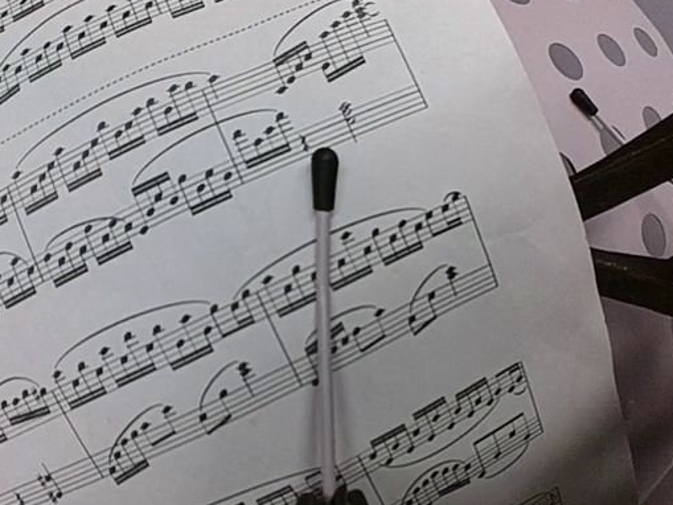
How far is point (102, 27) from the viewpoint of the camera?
9.1cm

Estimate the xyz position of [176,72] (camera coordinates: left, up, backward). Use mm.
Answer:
(37, 42, -95)

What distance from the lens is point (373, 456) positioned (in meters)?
0.10

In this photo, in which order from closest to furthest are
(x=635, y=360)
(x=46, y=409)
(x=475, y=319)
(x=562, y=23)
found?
(x=46, y=409)
(x=475, y=319)
(x=635, y=360)
(x=562, y=23)

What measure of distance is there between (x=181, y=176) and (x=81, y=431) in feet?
0.21

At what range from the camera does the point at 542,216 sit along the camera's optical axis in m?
0.12

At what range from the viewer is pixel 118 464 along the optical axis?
0.09 meters

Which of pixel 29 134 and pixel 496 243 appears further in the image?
pixel 496 243

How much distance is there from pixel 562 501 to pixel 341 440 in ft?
0.26

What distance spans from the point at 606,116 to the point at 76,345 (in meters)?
0.21

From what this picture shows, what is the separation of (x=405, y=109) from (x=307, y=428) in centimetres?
7.7

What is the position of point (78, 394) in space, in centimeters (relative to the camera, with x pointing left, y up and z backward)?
(5.8, -3.2, -8.7)

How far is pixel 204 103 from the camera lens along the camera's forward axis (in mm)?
96

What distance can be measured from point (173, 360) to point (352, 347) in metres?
0.04

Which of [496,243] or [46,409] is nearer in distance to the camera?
[46,409]

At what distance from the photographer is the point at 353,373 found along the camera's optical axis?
9.9 cm

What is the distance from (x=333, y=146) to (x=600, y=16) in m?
0.20

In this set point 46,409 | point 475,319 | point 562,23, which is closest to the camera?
point 46,409

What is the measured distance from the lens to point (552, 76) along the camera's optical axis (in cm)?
16.7

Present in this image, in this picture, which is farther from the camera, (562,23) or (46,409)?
(562,23)

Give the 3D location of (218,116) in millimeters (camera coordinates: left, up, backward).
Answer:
(26, 31, -97)

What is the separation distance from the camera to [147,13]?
0.09 meters

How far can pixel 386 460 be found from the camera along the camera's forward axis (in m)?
0.10
